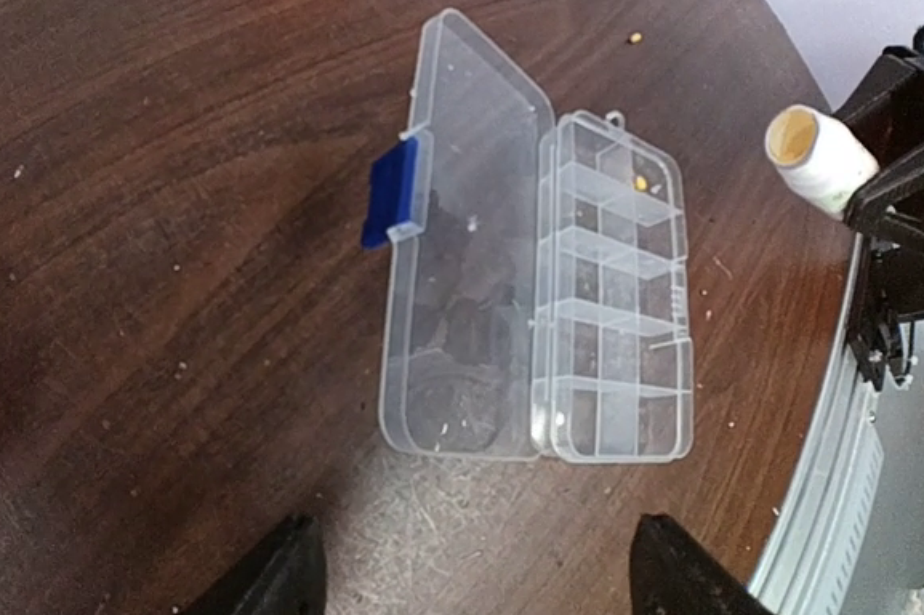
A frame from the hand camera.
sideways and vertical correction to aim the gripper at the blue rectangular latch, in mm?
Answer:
left: 22 mm, then up: 53 mm
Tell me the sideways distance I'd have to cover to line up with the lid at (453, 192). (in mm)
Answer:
left: 7 mm
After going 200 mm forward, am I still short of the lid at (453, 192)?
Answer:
no
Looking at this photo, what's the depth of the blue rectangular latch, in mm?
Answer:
133 mm
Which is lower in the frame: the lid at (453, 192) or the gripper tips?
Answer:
the gripper tips
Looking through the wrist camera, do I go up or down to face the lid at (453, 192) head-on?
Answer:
up
